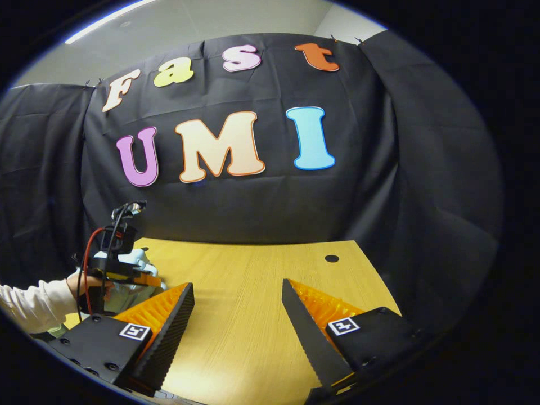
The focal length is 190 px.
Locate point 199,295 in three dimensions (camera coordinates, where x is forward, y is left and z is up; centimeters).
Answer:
(45.4, 20.4, -32.8)

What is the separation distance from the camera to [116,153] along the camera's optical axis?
699mm

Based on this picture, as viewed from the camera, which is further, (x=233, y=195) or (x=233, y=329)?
(x=233, y=195)

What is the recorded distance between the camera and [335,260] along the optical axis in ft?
2.04

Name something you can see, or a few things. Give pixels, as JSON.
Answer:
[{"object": "white sleeve", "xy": [28, 304]}, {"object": "suitcase", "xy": [126, 292]}]

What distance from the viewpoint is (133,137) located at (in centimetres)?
67.9

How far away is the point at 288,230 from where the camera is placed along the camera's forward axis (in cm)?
77.4

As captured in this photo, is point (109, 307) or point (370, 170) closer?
point (109, 307)

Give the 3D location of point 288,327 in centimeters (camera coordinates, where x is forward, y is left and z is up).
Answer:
(33.6, -6.3, -33.6)

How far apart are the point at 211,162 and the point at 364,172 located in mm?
664

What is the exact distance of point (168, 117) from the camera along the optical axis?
681 mm

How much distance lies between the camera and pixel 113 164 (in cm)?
70.6

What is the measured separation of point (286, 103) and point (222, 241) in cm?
77.2

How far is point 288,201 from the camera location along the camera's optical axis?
74.2 centimetres

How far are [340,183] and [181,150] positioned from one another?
712 mm

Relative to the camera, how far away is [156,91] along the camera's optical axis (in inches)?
25.59

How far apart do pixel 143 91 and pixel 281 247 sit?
121.8cm
